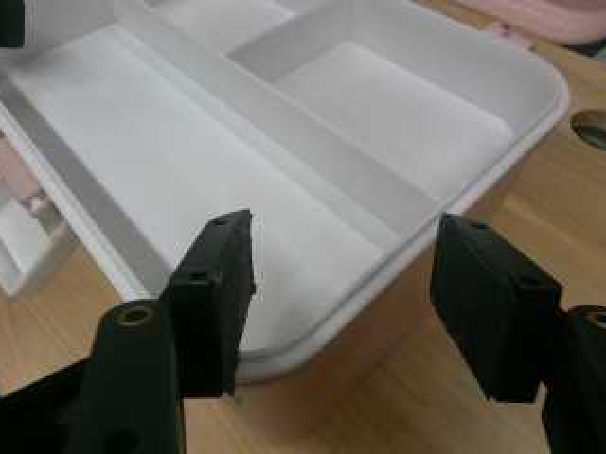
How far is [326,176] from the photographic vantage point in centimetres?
20.8

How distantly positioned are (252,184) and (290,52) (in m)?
0.106

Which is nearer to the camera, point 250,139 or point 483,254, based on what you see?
point 483,254

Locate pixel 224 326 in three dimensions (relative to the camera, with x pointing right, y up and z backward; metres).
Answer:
(-0.014, -0.018, -0.076)

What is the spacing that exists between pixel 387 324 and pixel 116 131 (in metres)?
0.180

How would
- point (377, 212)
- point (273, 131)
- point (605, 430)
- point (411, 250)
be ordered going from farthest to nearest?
point (273, 131) → point (377, 212) → point (411, 250) → point (605, 430)

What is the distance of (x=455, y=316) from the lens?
90 millimetres

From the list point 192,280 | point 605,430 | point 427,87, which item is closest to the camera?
point 605,430

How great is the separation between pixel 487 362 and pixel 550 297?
0.056ft

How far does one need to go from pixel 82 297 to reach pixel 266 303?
13.4 centimetres

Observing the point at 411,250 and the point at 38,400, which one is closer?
the point at 38,400

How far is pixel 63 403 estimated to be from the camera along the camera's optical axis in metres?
0.063

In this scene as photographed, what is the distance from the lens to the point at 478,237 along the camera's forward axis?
8.6 cm

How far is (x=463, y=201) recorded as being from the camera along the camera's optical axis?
0.449 ft

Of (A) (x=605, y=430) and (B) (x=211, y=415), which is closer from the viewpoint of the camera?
(A) (x=605, y=430)

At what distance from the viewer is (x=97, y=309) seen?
9.43 inches

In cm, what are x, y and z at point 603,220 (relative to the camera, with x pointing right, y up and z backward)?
(19.6, 0.4, -26.7)

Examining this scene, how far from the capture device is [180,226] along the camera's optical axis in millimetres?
199

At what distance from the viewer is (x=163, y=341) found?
0.060m

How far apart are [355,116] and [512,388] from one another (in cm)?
20.1

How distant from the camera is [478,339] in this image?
0.080 m

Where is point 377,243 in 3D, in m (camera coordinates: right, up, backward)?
(0.035, -0.007, -0.193)

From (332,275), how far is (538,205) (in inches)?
6.91
